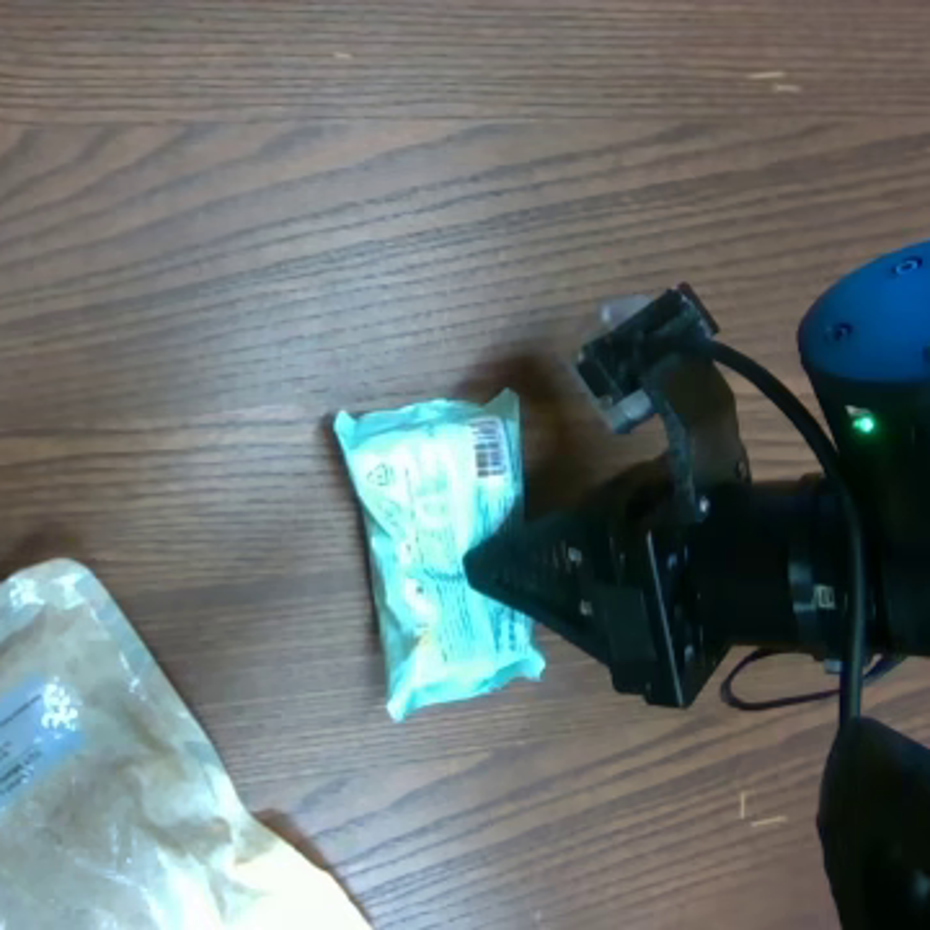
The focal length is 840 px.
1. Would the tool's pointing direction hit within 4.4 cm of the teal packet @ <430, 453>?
no
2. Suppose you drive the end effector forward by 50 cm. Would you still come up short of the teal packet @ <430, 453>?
no
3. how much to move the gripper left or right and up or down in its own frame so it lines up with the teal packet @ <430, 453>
right 2.5 cm, then down 7.6 cm
